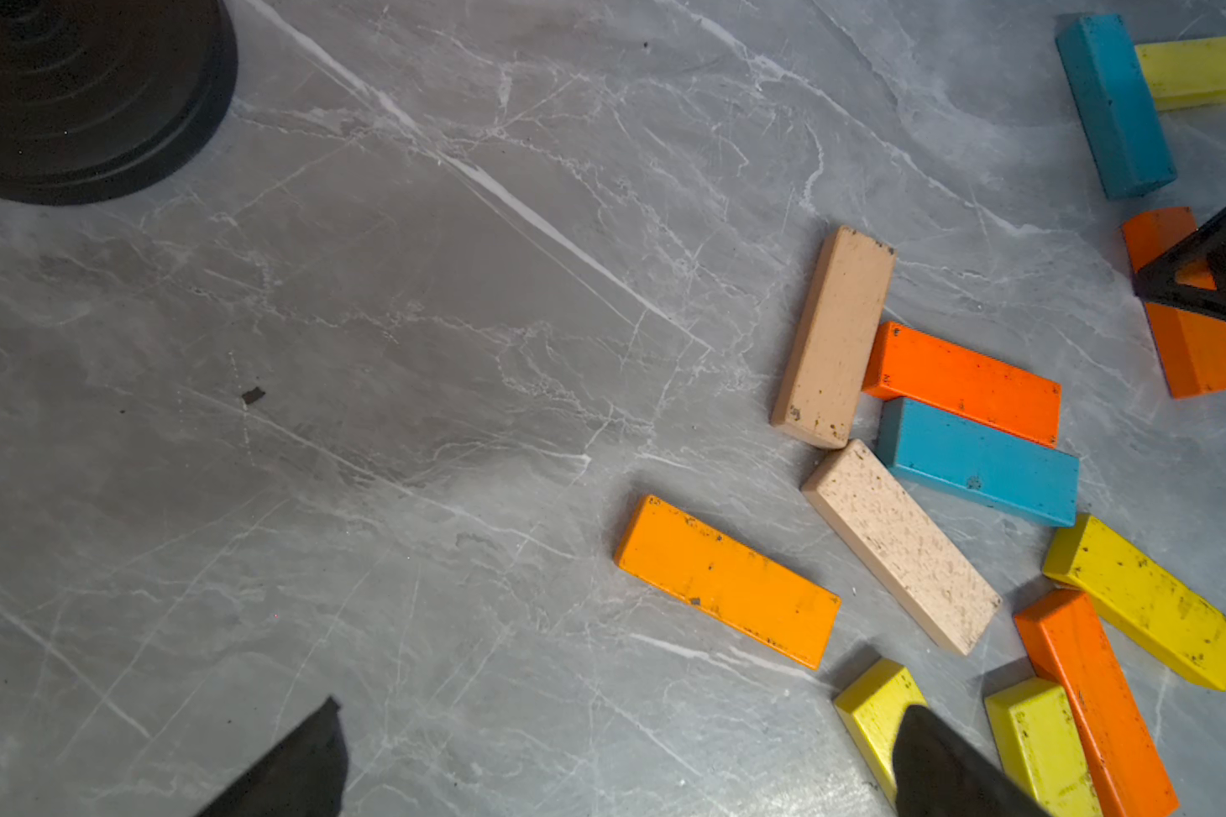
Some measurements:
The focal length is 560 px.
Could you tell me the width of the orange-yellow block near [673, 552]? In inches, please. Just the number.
1
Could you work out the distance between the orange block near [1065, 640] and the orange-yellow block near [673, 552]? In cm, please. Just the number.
17
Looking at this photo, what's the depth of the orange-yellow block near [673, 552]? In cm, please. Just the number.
21
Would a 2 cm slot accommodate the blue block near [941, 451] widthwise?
no
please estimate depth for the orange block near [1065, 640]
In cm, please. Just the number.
24
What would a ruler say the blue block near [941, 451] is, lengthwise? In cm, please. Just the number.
9
